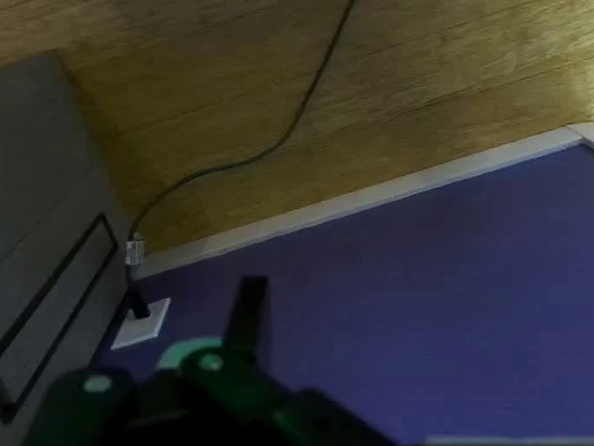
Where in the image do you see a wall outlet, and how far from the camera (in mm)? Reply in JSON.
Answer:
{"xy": [143, 326], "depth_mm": 1058}

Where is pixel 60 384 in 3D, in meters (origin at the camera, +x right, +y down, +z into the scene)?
(-0.040, 0.028, 0.110)

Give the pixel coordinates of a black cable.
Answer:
[320,74]

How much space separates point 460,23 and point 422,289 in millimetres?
531

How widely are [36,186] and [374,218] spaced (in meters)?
0.58

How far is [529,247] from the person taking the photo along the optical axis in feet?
2.94

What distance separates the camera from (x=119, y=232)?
1238mm

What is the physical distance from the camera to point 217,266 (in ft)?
3.93

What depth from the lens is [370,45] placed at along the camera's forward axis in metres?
1.15

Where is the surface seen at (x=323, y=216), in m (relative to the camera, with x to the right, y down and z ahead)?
(0.053, -0.013, 1.235)

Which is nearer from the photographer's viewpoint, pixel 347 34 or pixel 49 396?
pixel 49 396

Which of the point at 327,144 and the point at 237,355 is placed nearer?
the point at 237,355

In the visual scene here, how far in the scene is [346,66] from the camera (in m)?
1.16

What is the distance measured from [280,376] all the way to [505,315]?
0.29 m

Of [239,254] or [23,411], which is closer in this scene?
[23,411]

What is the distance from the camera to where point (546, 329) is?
70.7cm

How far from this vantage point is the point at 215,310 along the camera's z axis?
102.1 cm

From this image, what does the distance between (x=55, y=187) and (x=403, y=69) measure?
25.20 inches

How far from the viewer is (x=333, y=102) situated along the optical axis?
3.905ft
